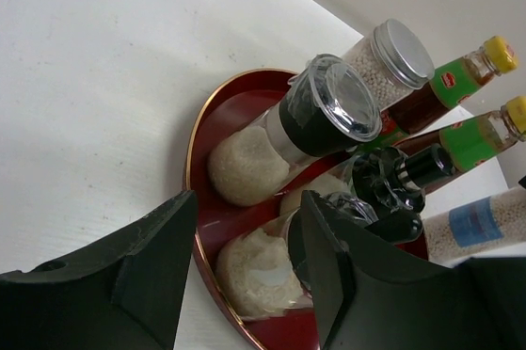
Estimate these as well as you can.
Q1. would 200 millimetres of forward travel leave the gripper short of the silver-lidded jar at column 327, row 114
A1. No.

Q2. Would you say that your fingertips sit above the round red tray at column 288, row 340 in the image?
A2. Yes.

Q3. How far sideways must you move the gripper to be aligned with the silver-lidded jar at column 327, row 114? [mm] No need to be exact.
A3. 44 to the right

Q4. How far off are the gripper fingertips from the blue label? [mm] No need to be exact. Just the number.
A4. 374

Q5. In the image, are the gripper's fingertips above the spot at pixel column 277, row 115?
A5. No.

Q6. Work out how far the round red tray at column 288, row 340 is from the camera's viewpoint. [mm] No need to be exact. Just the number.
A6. 282

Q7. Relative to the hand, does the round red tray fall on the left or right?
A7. right

